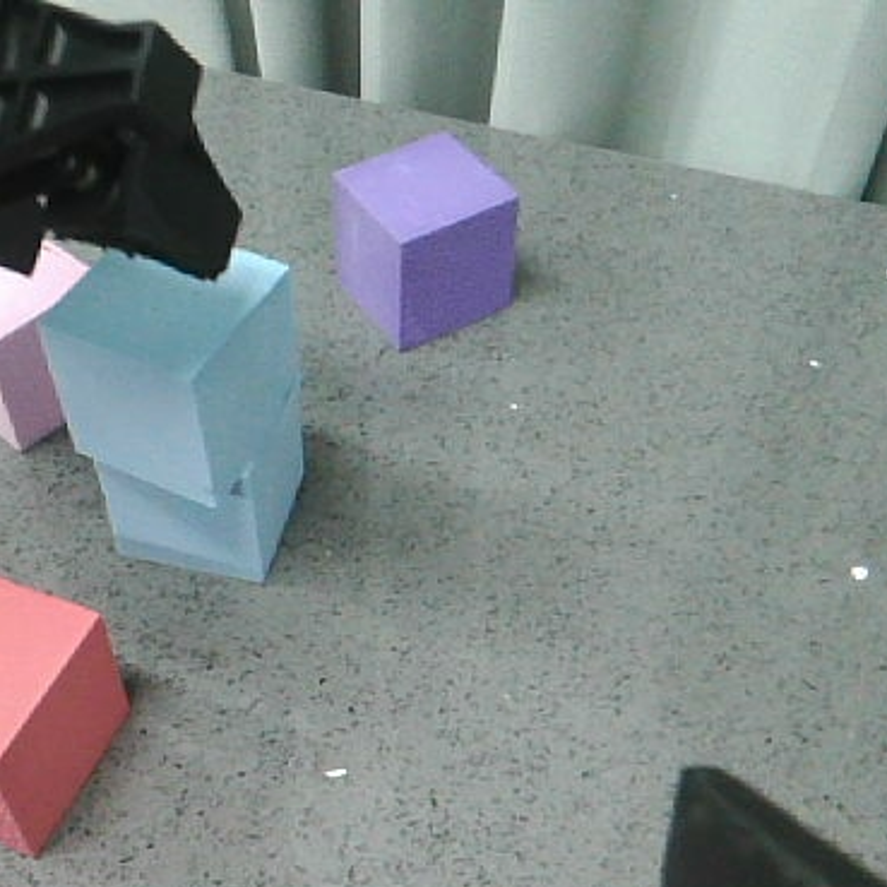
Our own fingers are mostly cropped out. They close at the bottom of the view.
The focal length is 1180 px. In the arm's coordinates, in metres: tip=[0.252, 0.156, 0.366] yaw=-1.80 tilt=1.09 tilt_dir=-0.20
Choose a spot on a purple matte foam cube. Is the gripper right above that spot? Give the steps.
Purple matte foam cube: pixel (424, 210)
Spot straight below the gripper: below the image
Offset right in the image: about 0.041 m
Offset up in the image: about 0.384 m
Image right, in the arm's axes = (cos(yaw), sin(yaw)) = (cos(-1.80), sin(-1.80)) = (-0.227, -0.974)
Image up, in the arm's axes = (-sin(yaw), cos(yaw)) = (0.974, -0.227)
Move = offset right * image right + offset up * image up = 0.041 * (-0.227, -0.974) + 0.384 * (0.974, -0.227) = (0.365, -0.127) m
Target = tip + move = (0.252, 0.156) + (0.365, -0.127) = (0.617, 0.029) m
Length of the move = sqrt(0.365^2 + (-0.127)^2) = 0.386 m
Lined up (within 0.02 m)? 0.386 >= 0.02, so no
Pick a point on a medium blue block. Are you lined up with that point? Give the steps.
Medium blue block: pixel (231, 539)
Spot straight below the gripper: below the image
Offset right in the image: about -0.042 m
Offset up in the image: about 0.241 m
Image right, in the arm's axes = (cos(yaw), sin(yaw)) = (cos(-1.80), sin(-1.80)) = (-0.227, -0.974)
Image up, in the arm's axes = (-sin(yaw), cos(yaw)) = (0.974, -0.227)
Move = offset right * image right + offset up * image up = -0.042 * (-0.227, -0.974) + 0.241 * (0.974, -0.227) = (0.244, -0.014) m
Target = tip + move = (0.252, 0.156) + (0.244, -0.014) = (0.496, 0.142) m
Length of the move = sqrt(0.244^2 + (-0.014)^2) = 0.244 m
Lined up (within 0.02 m)? 0.244 >= 0.02, so no
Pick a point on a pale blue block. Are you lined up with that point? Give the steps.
Pale blue block: pixel (176, 371)
Spot straight below the gripper: below the image
Offset right in the image: about -0.046 m
Offset up in the image: about 0.221 m
Image right, in the arm's axes = (cos(yaw), sin(yaw)) = (cos(-1.80), sin(-1.80)) = (-0.227, -0.974)
Image up, in the arm's axes = (-sin(yaw), cos(yaw)) = (0.974, -0.227)
Move = offset right * image right + offset up * image up = -0.046 * (-0.227, -0.974) + 0.221 * (0.974, -0.227) = (0.226, -0.005) m
Target = tip + move = (0.252, 0.156) + (0.226, -0.005) = (0.478, 0.151) m
Length of the move = sqrt(0.226^2 + (-0.005)^2) = 0.226 m
Lined up (within 0.02 m)? 0.226 >= 0.02, so no
